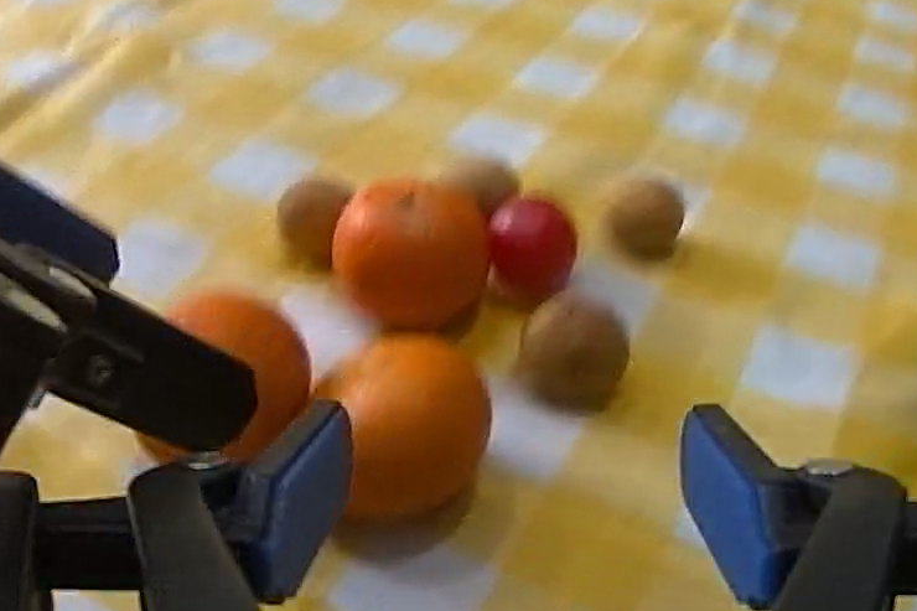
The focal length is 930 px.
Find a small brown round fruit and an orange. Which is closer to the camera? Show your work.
Small brown round fruit: pixel (573, 360), depth ≈ 22.8 cm
Orange: pixel (414, 398), depth ≈ 19.0 cm
Comparison: 19.0 < 22.8
Answer: orange
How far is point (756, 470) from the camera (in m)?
0.103
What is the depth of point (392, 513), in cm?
19.3
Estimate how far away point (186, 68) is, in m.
0.355
